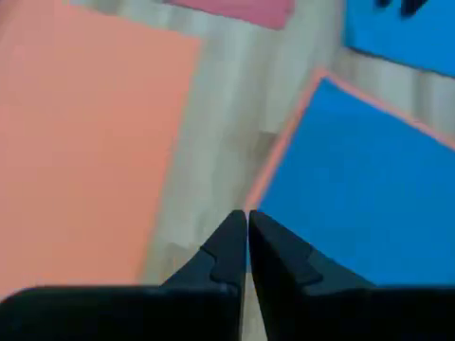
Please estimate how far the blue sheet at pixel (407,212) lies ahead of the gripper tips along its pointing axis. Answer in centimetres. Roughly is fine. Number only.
19

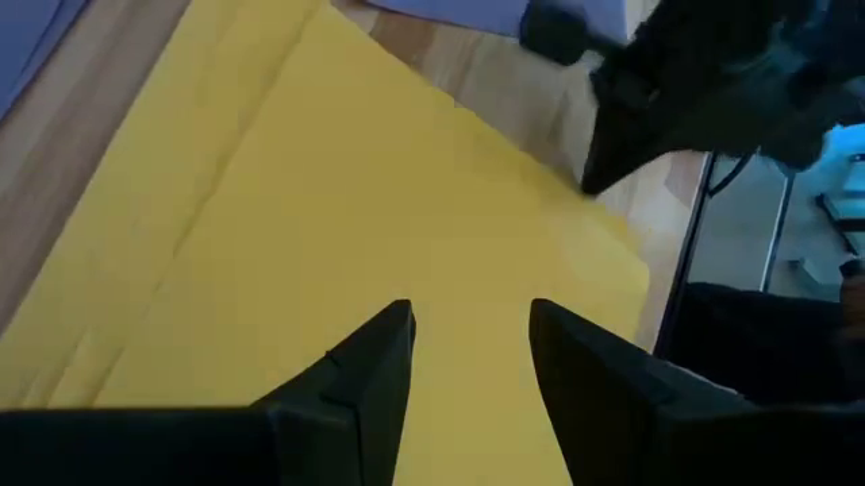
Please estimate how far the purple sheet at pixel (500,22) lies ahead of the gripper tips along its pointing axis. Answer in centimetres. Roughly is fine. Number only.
20

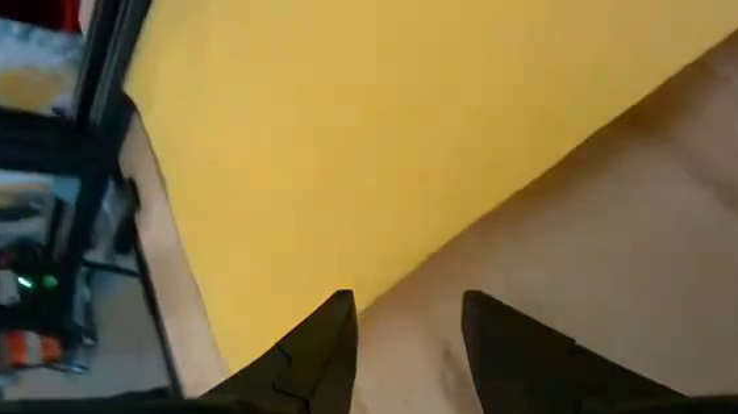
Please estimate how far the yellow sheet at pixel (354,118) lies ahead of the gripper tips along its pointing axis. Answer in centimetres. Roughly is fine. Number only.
5

